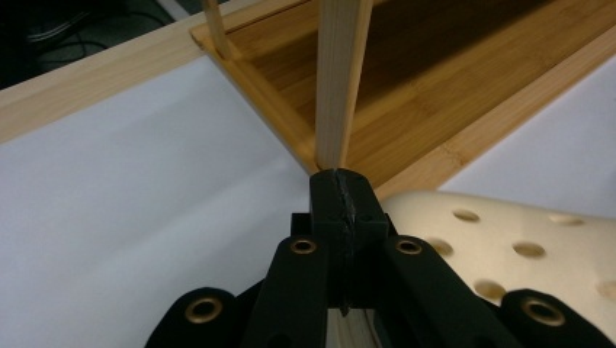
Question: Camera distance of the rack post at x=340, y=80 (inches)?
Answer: 4.9 inches.

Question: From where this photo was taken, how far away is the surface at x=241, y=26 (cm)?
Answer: 27.1 centimetres.

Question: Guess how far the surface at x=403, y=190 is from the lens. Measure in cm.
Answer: 18.6 centimetres.

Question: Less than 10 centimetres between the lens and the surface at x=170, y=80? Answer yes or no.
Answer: No.

